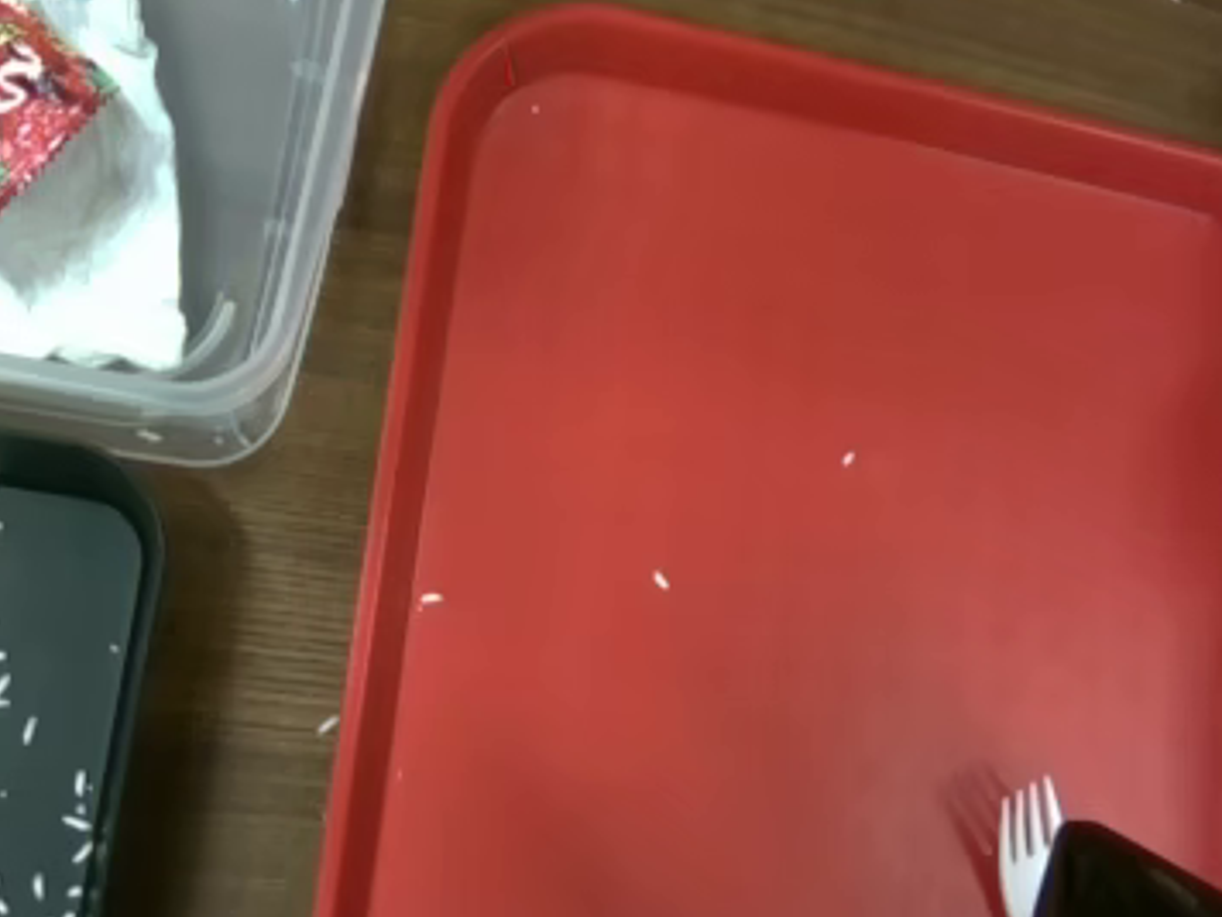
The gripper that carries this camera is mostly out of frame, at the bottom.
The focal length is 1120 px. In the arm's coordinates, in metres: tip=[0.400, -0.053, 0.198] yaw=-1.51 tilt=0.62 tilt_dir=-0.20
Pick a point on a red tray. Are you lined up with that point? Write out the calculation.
Red tray: at (873, 341)
Where the gripper would land if lowered vertically: (363, 724)
Error right in the picture ~ 0.151 m
Error up in the picture ~ 0.112 m
Picture right, in the arm's axes = (cos(yaw), sin(yaw)) = (cos(-1.51), sin(-1.51)) = (0.061, -0.998)
Picture up, in the arm's axes = (-sin(yaw), cos(yaw)) = (0.998, 0.061)
Move = error right * picture right + error up * picture up = 0.151 * (0.061, -0.998) + 0.112 * (0.998, 0.061) = (0.121, -0.144) m
Goal = tip + move = (0.400, -0.053) + (0.121, -0.144) = (0.521, -0.197) m
Distance to move = sqrt(0.121**2 + (-0.144)**2) = 0.188 m
Lined up (within 0.02 m)? 0.188 >= 0.02, so no
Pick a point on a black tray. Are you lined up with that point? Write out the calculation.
Black tray: at (49, 575)
Where the gripper would land if lowered vertically: (363, 724)
Error right in the picture ~ -0.080 m
Error up in the picture ~ 0.037 m
Picture right, in the arm's axes = (cos(yaw), sin(yaw)) = (cos(-1.51), sin(-1.51)) = (0.061, -0.998)
Picture up, in the arm's axes = (-sin(yaw), cos(yaw)) = (0.998, 0.061)
Move = error right * picture right + error up * picture up = -0.080 * (0.061, -0.998) + 0.037 * (0.998, 0.061) = (0.032, 0.082) m
Goal = tip + move = (0.400, -0.053) + (0.032, 0.082) = (0.432, 0.029) m
Distance to move = sqrt(0.032**2 + 0.082**2) = 0.088 m
Lined up (within 0.02 m)? 0.088 >= 0.02, so no
